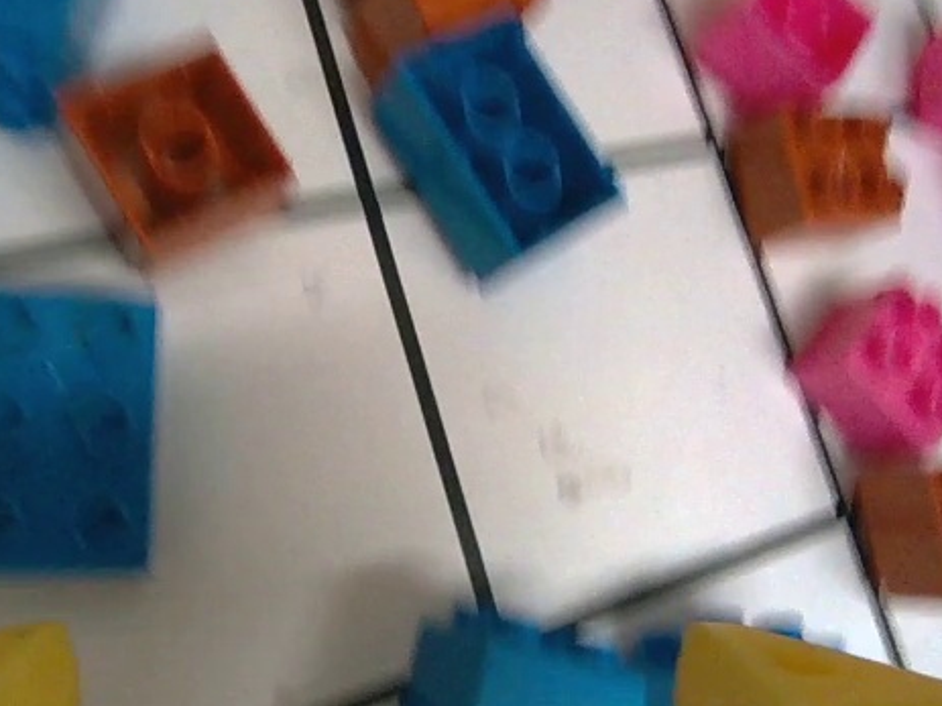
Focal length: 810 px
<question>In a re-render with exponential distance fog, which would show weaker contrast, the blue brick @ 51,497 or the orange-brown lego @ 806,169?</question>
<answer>The orange-brown lego</answer>
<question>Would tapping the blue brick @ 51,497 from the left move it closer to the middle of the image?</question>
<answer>Yes</answer>
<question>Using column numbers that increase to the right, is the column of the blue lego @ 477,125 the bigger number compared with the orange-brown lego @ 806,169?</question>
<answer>No</answer>
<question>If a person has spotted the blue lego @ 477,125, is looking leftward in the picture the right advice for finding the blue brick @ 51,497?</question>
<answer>Yes</answer>
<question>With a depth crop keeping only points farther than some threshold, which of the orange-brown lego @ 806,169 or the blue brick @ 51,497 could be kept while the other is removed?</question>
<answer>The orange-brown lego</answer>
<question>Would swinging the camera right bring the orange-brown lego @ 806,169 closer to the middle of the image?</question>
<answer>Yes</answer>
